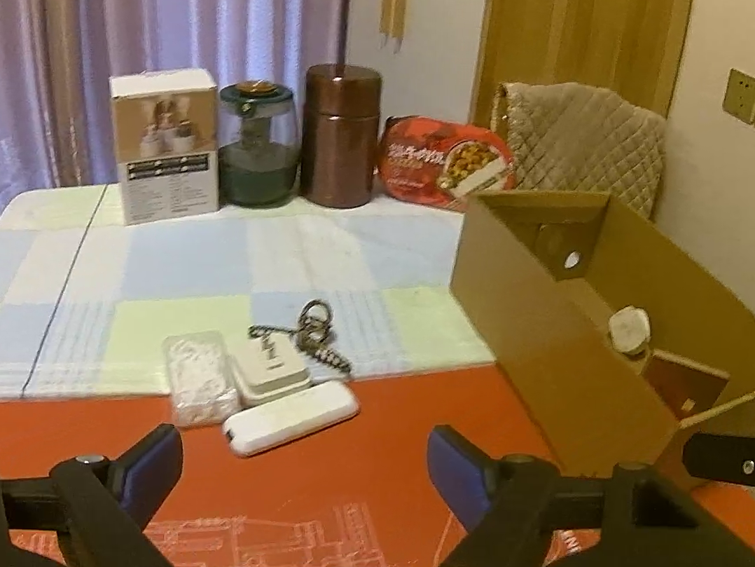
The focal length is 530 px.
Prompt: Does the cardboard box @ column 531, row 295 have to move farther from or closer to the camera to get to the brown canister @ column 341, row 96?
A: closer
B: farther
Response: B

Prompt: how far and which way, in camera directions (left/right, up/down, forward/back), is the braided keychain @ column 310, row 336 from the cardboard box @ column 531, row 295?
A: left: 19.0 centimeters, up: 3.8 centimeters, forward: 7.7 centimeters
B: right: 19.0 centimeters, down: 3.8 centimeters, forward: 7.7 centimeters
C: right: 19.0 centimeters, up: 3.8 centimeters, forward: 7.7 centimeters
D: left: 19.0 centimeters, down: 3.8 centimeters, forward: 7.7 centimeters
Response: D

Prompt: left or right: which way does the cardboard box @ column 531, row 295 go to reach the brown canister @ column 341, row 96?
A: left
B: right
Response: A

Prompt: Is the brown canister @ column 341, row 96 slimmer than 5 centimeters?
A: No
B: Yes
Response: A

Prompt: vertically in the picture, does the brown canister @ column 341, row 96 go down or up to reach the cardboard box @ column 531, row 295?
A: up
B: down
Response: B

